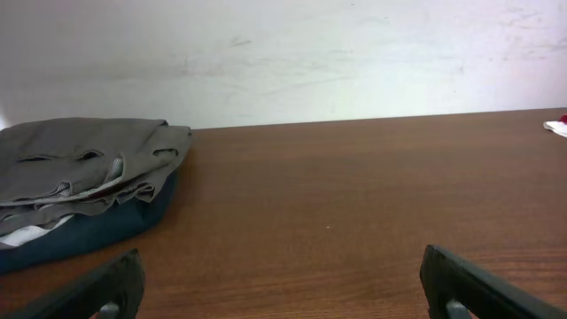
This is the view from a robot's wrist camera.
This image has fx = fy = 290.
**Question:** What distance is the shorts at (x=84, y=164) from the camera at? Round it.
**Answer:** 37 cm

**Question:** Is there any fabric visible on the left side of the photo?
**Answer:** Yes, there is fabric on the left side of the photo.

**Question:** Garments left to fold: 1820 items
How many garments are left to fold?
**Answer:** There are 1820 items left to fold.

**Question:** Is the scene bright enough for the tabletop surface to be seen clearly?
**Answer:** Yes, the lighting is sufficient for the tabletop surface to be seen clearly.

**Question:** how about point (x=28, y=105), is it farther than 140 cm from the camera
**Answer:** no

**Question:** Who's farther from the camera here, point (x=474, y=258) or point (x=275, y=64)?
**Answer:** point (x=275, y=64)

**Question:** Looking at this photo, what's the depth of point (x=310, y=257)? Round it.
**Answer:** 31 cm

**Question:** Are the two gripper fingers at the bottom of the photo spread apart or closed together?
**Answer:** The two gripper fingers are spread apart.

